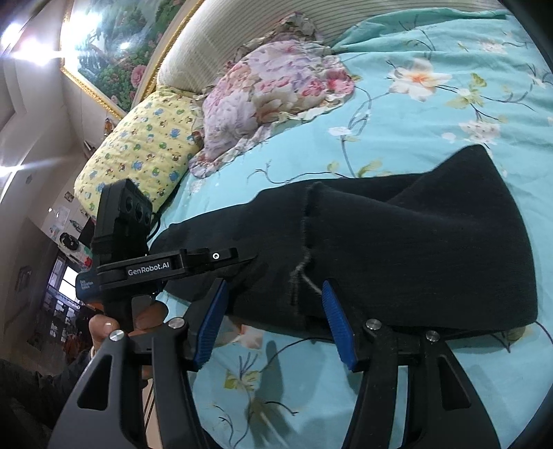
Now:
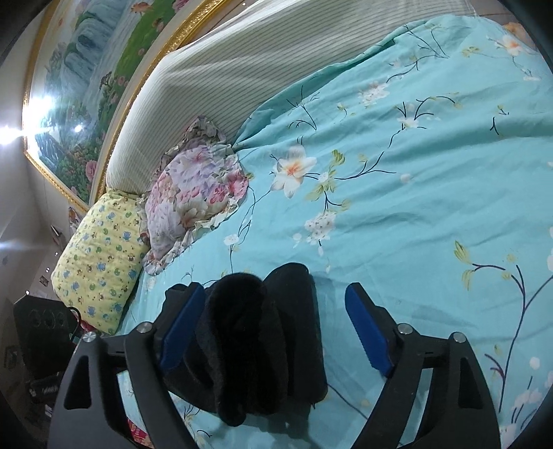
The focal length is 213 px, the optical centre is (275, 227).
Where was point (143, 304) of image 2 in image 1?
[183, 209]
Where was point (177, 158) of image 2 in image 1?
[261, 48]
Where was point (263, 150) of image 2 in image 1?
[376, 55]
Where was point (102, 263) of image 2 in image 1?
[139, 162]
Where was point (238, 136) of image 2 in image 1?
[340, 40]
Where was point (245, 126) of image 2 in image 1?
[349, 32]
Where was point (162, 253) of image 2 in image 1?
[219, 152]
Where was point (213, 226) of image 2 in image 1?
[303, 120]
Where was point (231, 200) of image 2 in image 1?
[330, 97]
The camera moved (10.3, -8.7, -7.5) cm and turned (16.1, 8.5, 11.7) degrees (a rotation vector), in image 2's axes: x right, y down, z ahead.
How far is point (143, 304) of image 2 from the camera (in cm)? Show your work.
Match in image 1: (183, 209)
Lens distortion: too large to triangulate
Depth ≈ 51.6 cm
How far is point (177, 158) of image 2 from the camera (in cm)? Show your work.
Match in image 1: (261, 48)
Lens distortion: too large to triangulate
Depth ≈ 51.3 cm
